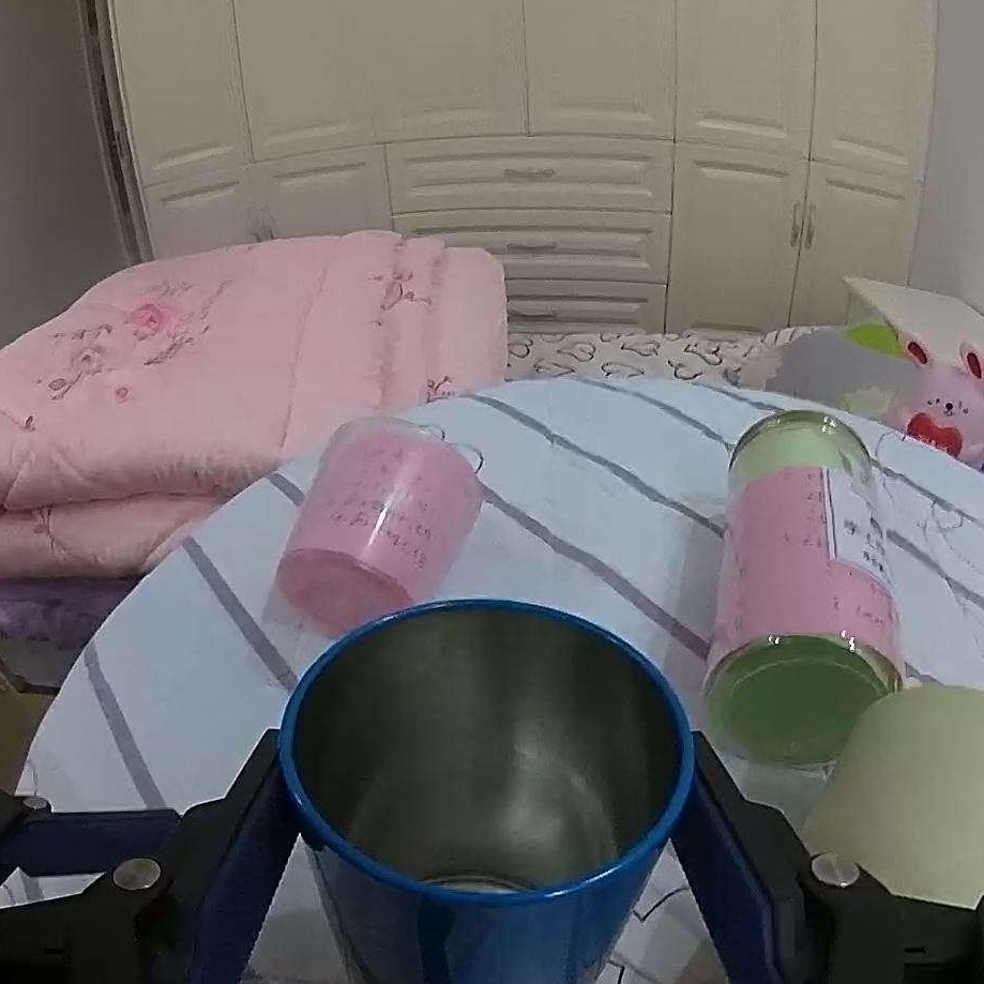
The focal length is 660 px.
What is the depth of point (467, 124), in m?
1.490
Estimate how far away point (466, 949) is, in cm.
8.7
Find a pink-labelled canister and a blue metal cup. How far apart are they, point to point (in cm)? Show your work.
Pink-labelled canister: at (394, 497), depth: about 23.5 cm
Blue metal cup: at (489, 768), depth: about 13.3 cm
Gap across the image: about 7.6 cm
Depth gap = 23.5 - 13.3 = 10.2 cm
Straight-line distance = sqrt(gap across the image^2 + depth gap^2) = sqrt(7.6^2 + 10.2^2) = 12.7 cm
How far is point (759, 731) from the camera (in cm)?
19.6
